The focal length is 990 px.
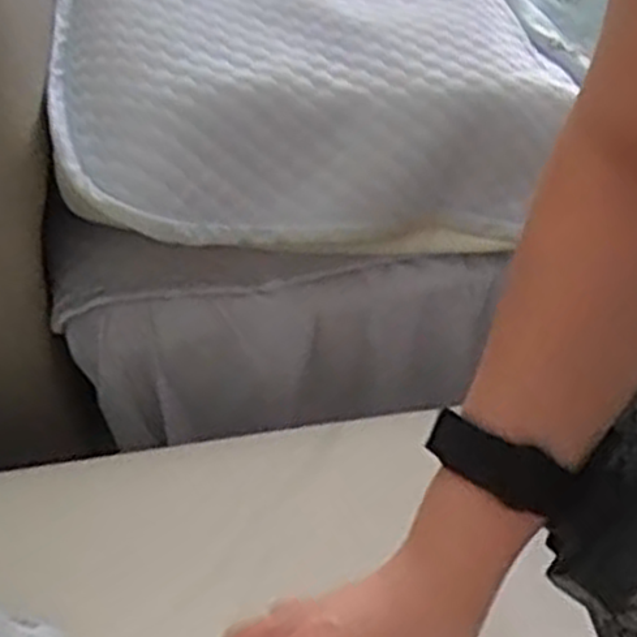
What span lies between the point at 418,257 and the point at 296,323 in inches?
3.85

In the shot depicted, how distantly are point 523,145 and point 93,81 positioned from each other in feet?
0.960

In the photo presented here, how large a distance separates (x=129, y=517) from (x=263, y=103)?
10.80 inches

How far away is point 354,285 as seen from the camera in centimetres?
69.0

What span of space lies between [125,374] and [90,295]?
6.1 centimetres

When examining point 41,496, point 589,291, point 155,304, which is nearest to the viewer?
point 589,291

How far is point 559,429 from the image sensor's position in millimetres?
421

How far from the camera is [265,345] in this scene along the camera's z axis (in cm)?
69.9

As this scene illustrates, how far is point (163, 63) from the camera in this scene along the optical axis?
648 millimetres

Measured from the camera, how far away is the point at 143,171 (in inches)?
23.76

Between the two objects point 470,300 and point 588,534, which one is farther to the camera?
point 470,300

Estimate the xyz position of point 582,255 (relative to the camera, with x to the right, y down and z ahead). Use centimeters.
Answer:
(10.8, -2.5, 39.6)

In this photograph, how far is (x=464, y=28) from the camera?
69.8cm

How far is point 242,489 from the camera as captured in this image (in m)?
0.634

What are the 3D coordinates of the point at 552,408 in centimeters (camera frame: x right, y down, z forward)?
(9.9, 3.8, 41.5)

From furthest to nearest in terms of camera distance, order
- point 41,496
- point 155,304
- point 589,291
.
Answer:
point 155,304
point 41,496
point 589,291

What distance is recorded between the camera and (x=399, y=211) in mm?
672

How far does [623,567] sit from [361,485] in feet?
0.754

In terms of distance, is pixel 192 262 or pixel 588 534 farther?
pixel 192 262

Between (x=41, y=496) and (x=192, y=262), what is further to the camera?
(x=192, y=262)

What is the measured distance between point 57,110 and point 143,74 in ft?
0.192

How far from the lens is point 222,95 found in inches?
24.70

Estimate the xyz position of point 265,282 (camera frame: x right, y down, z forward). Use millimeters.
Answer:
(-37, -25, 686)
